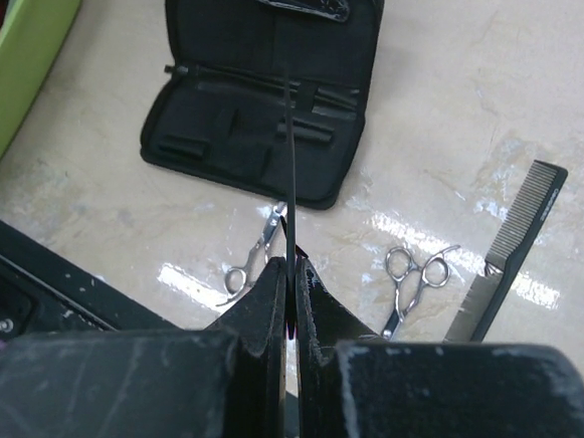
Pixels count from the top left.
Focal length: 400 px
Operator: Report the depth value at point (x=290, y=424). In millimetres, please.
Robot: About 351mm
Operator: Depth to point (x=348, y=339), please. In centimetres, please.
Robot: About 7.7cm
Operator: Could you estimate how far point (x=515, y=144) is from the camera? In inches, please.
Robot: About 13.7in
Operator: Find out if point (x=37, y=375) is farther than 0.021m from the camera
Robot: Yes
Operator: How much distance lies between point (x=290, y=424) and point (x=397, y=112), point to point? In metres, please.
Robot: About 0.305m
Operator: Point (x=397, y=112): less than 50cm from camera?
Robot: Yes
